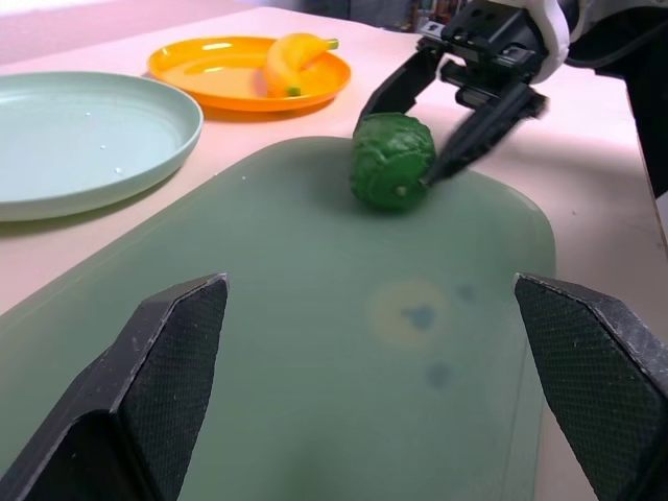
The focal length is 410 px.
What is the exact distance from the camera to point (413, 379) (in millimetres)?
165

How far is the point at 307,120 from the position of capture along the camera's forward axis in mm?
362

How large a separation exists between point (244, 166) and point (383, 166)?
10.8cm

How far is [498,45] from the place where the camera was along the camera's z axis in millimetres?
224

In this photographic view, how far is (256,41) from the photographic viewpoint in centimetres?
47.9

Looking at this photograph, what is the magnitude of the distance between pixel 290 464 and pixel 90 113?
0.32 meters

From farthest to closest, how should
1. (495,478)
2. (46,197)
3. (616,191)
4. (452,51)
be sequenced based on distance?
1. (616,191)
2. (452,51)
3. (46,197)
4. (495,478)

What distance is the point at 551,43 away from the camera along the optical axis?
0.23 m

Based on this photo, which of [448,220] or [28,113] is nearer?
[448,220]

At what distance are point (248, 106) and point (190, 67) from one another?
131 millimetres

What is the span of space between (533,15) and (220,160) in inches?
8.45

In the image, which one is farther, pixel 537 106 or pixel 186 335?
pixel 537 106

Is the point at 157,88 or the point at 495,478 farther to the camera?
the point at 157,88

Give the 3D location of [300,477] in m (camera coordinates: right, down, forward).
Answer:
(-0.011, 0.072, 0.131)

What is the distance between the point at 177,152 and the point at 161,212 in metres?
0.04

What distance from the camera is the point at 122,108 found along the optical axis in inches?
13.20

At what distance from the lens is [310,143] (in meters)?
0.32

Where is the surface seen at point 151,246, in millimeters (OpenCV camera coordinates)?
(-96, -3, 215)

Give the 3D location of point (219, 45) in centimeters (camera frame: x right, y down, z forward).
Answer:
(-12.9, -23.4, 46.3)

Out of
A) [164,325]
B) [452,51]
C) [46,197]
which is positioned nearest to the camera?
[164,325]

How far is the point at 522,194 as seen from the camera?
0.937 ft

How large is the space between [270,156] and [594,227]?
0.22m

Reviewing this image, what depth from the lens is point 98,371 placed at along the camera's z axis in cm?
6.2
